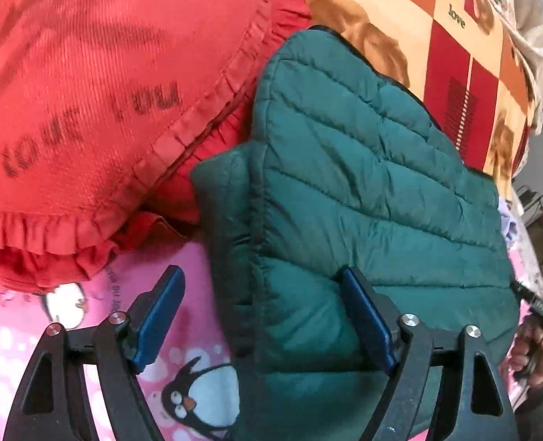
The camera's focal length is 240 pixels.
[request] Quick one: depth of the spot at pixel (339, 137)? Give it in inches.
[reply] roughly 5.3in
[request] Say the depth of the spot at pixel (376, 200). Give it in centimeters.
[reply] roughly 13.7cm
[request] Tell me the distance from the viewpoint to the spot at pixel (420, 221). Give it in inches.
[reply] roughly 6.0in
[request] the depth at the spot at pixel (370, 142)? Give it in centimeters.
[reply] roughly 14.8cm
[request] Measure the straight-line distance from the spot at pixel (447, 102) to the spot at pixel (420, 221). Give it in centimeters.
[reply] roughly 31.0cm
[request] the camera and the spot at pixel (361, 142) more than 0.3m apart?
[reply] no
